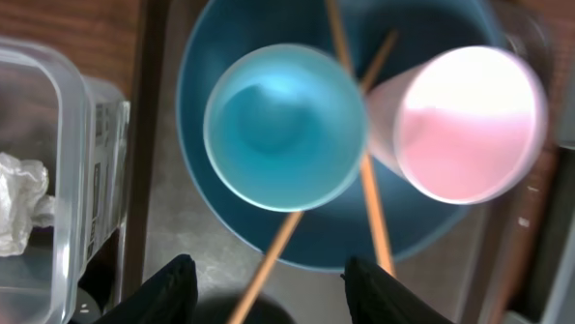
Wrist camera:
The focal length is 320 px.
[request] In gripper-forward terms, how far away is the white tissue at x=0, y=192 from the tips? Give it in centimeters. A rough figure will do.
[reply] 8
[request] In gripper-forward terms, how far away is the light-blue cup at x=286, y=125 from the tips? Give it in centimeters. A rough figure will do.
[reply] 14
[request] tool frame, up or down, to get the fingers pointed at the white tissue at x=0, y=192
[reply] down
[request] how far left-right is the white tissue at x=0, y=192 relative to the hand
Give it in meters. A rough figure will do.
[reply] 0.16 to the left
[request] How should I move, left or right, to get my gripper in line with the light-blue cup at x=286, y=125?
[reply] right
